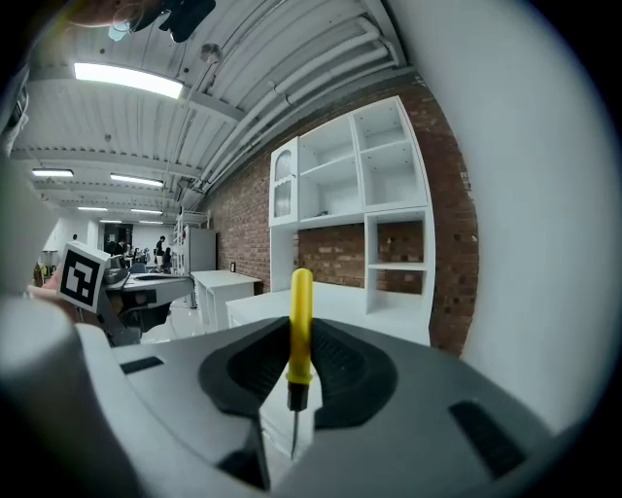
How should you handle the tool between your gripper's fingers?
Grip the handle firmly, tip pointed away from people.

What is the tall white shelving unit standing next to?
The white shelving unit stands against a brick wall.

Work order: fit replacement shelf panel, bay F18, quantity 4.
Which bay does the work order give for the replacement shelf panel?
The work order gives bay F18.

distance from camera to the screwdriver at (301, 327)? No need to be exact. Spell it out.
four inches

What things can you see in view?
I can see a yellow-handled screwdriver, black gripper fingers, a white shelving unit with a desk, a brick wall, a black-and-white square marker, ceiling lights and pipes, and people in the background.

